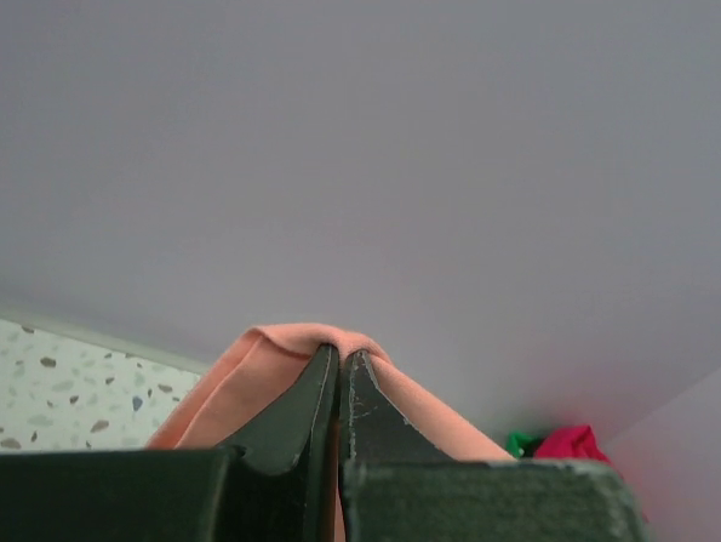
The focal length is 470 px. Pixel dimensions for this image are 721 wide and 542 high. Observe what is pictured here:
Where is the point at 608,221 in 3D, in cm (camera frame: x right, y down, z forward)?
(31.3, -6.2, 58.7)

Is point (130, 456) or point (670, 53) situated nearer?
point (130, 456)

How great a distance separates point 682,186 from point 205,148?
55.9 centimetres

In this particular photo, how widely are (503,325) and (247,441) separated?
666 millimetres

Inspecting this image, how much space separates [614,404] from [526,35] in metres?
0.68

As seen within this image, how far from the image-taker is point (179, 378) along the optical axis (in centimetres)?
68.4

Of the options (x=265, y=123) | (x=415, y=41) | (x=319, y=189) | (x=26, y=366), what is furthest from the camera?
(x=26, y=366)

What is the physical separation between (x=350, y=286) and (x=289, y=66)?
292mm

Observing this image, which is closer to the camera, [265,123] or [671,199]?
[265,123]

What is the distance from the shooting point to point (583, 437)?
82.7cm

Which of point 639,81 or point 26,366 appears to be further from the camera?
point 26,366

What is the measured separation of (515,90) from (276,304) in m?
0.40

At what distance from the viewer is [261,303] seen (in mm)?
663

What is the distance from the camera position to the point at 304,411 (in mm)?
92

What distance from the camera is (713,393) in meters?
0.78

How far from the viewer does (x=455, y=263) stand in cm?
62.4

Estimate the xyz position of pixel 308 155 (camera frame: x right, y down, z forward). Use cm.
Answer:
(-5.7, -12.7, 52.5)

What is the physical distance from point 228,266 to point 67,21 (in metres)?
0.30

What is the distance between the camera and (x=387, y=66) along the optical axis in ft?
1.53

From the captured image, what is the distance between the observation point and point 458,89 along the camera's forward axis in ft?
1.58

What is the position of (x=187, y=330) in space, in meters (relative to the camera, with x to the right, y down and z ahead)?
(-0.253, 0.087, 0.693)

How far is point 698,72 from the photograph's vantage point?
0.48 meters

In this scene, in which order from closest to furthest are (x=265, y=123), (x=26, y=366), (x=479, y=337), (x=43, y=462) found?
(x=43, y=462) → (x=265, y=123) → (x=26, y=366) → (x=479, y=337)
